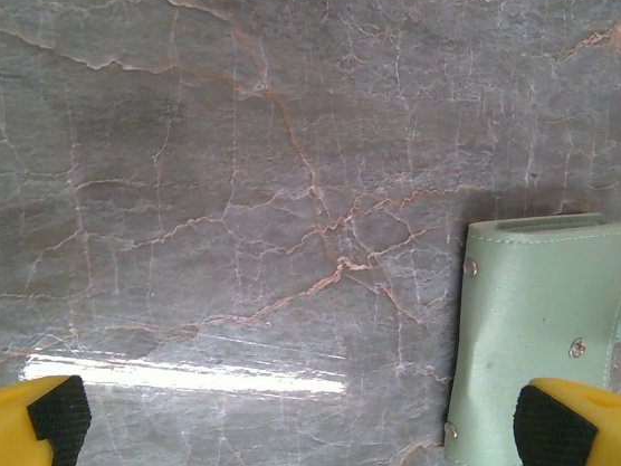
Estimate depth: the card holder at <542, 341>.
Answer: 0.177 m
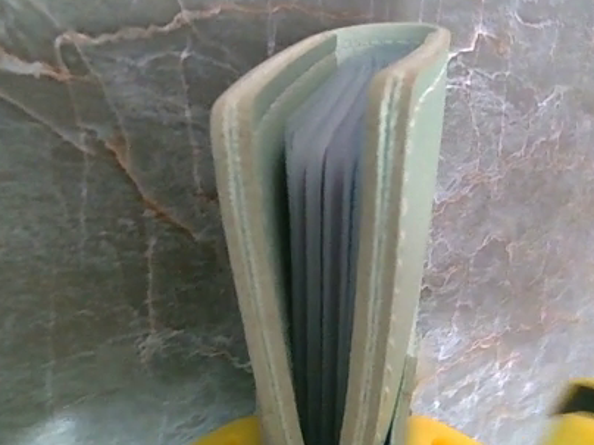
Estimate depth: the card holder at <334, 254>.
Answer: 0.069 m
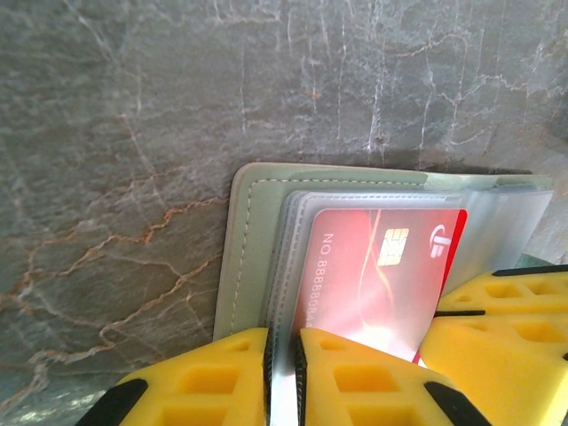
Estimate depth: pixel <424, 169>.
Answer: 0.110 m
